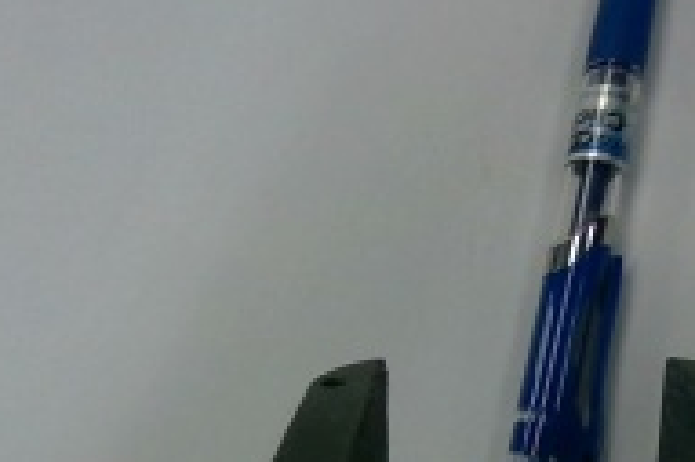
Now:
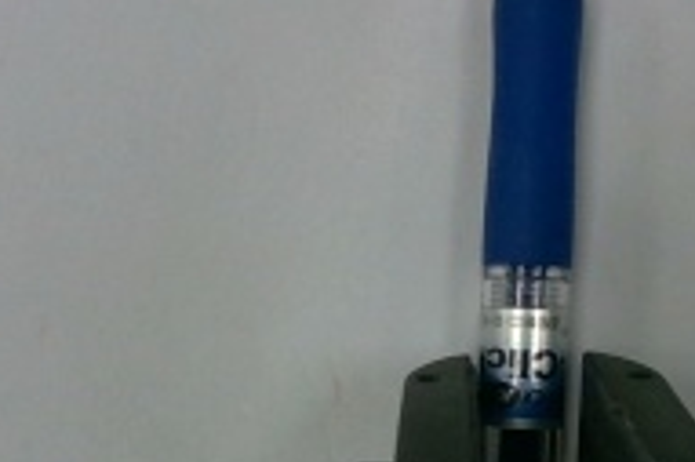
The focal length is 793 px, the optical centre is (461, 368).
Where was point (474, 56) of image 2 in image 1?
out of view
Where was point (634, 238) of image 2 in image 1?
out of view
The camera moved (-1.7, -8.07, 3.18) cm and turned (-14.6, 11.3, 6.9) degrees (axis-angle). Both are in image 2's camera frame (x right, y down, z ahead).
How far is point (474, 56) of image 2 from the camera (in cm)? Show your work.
In image 1: out of view, so can't triangulate
Estimated depth ~ 11.5 cm
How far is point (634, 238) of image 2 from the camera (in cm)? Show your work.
In image 1: out of view, so can't triangulate
Estimated depth ~ 11.4 cm
